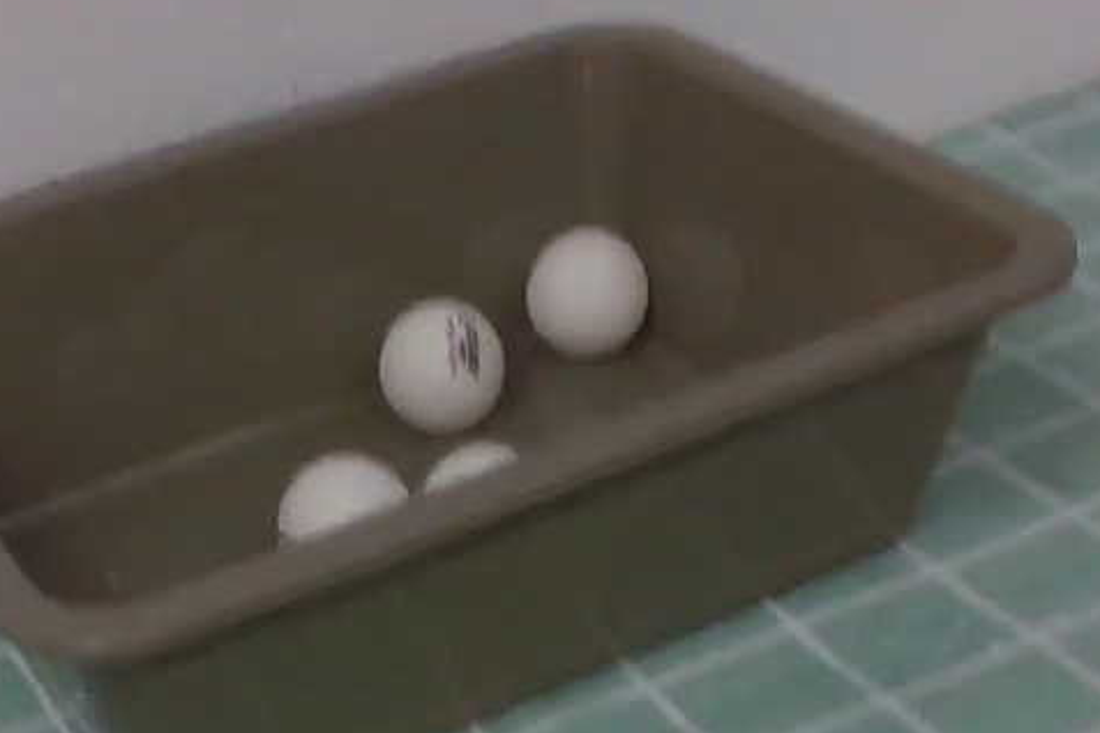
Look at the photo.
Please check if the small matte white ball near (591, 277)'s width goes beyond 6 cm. nope
